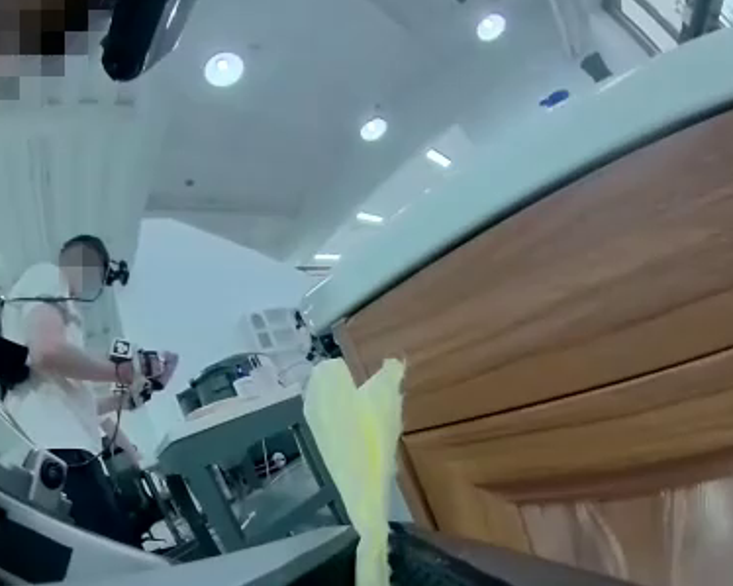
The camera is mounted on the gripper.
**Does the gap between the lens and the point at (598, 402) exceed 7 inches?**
No

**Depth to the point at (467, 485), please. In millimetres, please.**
119 millimetres, roughly.

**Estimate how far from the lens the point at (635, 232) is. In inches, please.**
Close to 3.1 inches.

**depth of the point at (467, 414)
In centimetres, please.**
Close to 11.9 centimetres.

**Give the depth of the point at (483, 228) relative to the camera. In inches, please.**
About 4.4 inches.

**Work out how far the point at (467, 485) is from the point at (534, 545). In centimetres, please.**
About 4.8 centimetres apart.

